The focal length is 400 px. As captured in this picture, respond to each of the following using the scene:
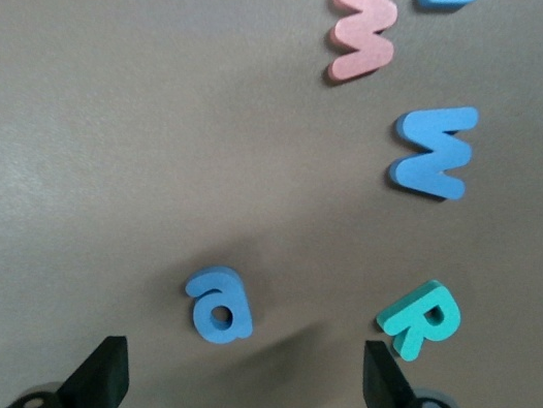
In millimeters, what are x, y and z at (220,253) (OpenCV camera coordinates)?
(-22, 21, 173)

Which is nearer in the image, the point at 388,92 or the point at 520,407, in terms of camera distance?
the point at 388,92

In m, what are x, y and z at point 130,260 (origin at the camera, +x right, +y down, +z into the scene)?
(-0.060, 0.024, 0.170)

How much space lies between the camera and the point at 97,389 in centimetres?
12.3

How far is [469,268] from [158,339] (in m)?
0.146

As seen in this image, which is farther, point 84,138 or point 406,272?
point 406,272

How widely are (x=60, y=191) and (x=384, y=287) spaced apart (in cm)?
14.6

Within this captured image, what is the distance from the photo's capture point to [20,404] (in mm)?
102

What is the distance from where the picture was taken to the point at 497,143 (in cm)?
17.4

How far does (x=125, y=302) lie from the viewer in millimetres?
173

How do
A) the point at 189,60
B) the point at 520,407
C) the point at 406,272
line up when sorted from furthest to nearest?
the point at 520,407, the point at 406,272, the point at 189,60

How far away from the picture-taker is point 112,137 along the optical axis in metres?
0.159

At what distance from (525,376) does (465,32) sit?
0.169m

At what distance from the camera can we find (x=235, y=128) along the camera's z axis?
0.534ft

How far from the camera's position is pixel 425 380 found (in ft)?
0.640

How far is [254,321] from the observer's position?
181 mm

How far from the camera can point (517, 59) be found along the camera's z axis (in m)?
0.168

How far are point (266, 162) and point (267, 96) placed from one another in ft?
0.087

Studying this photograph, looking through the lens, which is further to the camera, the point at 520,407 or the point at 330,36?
the point at 520,407

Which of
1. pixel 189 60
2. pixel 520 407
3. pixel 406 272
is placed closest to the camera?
pixel 189 60

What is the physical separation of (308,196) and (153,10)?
95 mm

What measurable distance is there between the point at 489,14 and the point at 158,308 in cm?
18.6

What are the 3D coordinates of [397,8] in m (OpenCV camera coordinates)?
(0.050, -0.078, 0.159)
